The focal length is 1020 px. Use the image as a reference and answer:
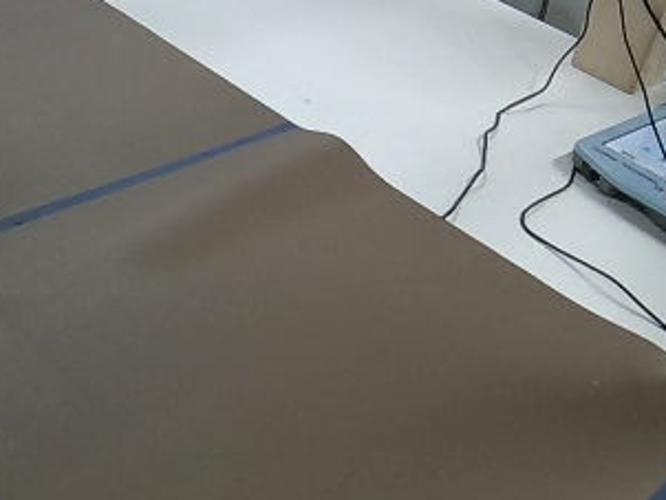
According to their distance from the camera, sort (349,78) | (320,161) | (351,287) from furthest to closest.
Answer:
(349,78) → (320,161) → (351,287)

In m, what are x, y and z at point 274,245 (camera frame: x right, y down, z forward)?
(-0.040, -0.003, 0.688)

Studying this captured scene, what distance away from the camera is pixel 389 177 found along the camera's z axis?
1002 mm

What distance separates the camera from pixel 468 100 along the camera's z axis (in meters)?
1.176

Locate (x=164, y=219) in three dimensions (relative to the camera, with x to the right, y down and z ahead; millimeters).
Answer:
(-114, -21, 687)

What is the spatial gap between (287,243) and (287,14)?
65.5 centimetres

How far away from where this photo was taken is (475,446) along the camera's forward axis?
1.879 feet

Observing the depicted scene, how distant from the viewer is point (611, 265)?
947mm

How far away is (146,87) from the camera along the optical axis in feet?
2.738

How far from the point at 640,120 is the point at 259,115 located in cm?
52.8

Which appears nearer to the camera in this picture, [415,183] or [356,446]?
[356,446]

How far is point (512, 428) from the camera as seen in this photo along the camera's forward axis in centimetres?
59.0

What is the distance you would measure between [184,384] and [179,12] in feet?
2.475

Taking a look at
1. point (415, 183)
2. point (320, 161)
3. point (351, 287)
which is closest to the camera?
point (351, 287)

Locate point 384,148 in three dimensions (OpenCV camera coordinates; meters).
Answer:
(0.053, -0.105, 1.046)

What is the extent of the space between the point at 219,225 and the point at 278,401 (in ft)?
0.551

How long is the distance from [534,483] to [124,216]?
1.029 feet

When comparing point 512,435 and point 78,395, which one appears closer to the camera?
point 78,395

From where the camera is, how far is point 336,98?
1117 millimetres

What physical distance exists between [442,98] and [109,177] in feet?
1.800

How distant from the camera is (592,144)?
1.080 meters

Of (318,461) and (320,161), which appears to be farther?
(320,161)

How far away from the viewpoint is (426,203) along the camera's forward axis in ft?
3.205
